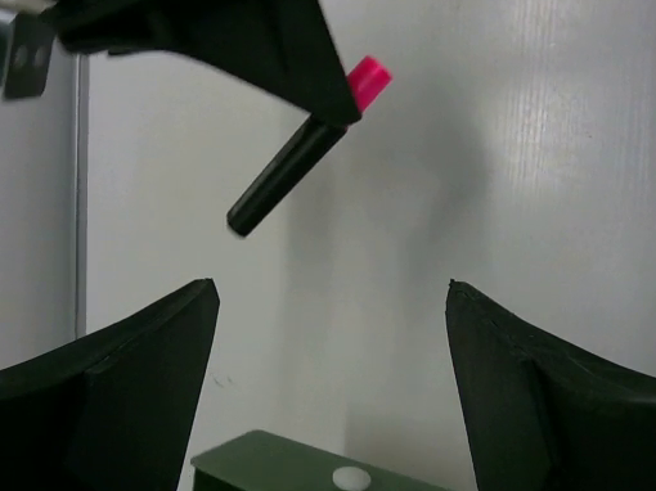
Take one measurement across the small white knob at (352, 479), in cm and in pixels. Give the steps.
True span ≈ 2.2 cm
Endpoints: (333, 474), (370, 484)
Span in the image = sqrt((370 - 333)^2 + (484 - 474)^2) = 38 px
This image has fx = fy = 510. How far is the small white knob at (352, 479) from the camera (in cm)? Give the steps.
Distance = focal length * true span / span in the image = 510 * 2.2 / 38 = 29.5 cm
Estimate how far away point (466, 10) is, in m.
0.422
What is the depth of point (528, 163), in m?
0.402
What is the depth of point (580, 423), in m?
0.065
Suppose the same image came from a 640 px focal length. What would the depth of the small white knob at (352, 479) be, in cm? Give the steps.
Distance = focal length * true span / span in the image = 640 * 2.2 / 38 = 37.1 cm
